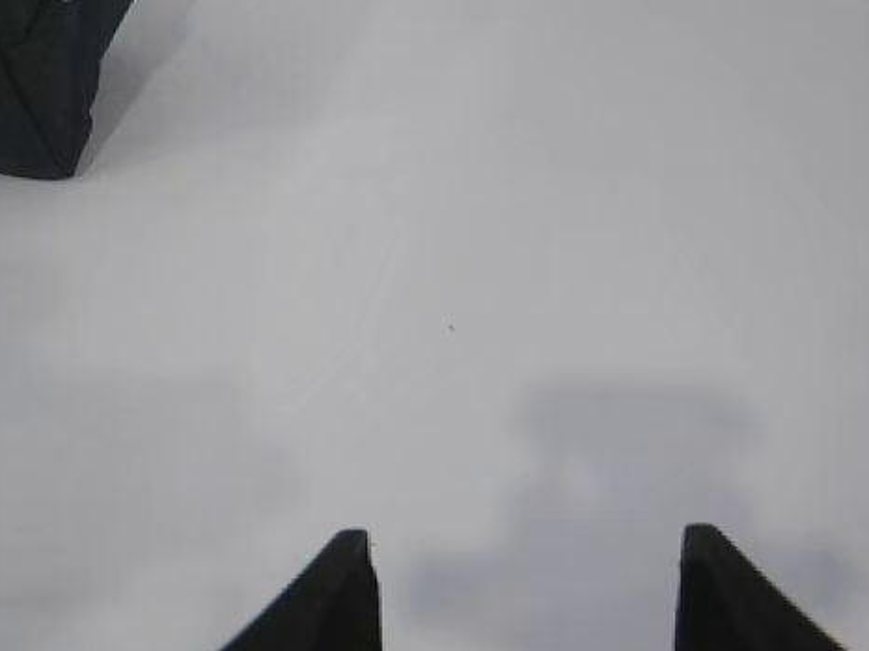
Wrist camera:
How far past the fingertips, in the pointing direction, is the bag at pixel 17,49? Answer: 32.1cm
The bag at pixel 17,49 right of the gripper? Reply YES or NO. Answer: NO
